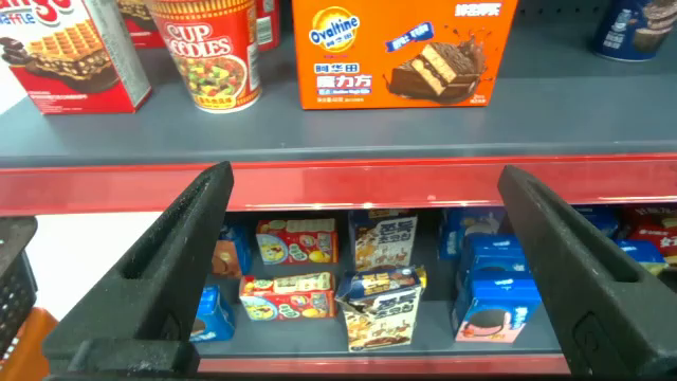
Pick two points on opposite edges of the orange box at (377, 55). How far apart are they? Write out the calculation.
Physical size ≈ 17.2 cm
Opposite edges: (296, 55), (502, 55)
Size in pixels = 502 − 296 = 206 px
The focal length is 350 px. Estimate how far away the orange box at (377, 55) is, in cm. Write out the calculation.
Distance from the camera = focal length × physical size ÷ size in pixels = 350 × 17.2 ÷ 206 = 29.2 cm
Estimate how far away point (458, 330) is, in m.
0.56
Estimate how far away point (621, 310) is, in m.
0.07
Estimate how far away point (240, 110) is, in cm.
32.5
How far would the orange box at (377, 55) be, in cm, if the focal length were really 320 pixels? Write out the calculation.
Distance from the camera = focal length × physical size ÷ size in pixels = 320 × 17.2 ÷ 206 = 26.7 cm
